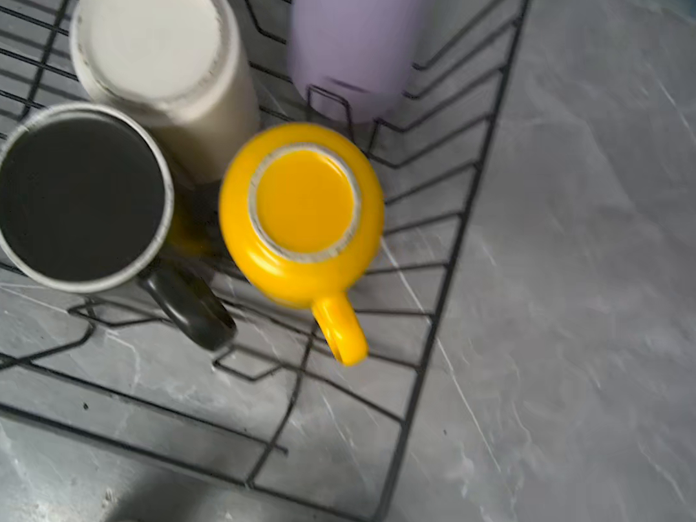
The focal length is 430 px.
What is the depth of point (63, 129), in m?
0.192
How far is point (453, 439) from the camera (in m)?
0.326
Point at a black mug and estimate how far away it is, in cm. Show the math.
Pixel: (82, 181)
Edge pixels: (25, 273), (176, 210)
Apparent size = √((176 - 25)² + (273 - 210)²) = 164 px
Actual size ≈ 6.9 cm
Distance from the camera = focal length · actual size / apparent size = 430 · 6.9 / 164 = 18.1 cm
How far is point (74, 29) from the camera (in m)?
0.212
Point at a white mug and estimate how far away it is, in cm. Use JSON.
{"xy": [159, 62], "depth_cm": 21.1}
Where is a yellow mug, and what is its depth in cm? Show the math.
Pixel: (302, 210)
Edge pixels: (222, 231), (376, 250)
Apparent size = √((376 - 222)² + (250 - 231)²) = 155 px
Actual size ≈ 7.2 cm
Distance from the camera = focal length · actual size / apparent size = 430 · 7.2 / 155 = 20.0 cm
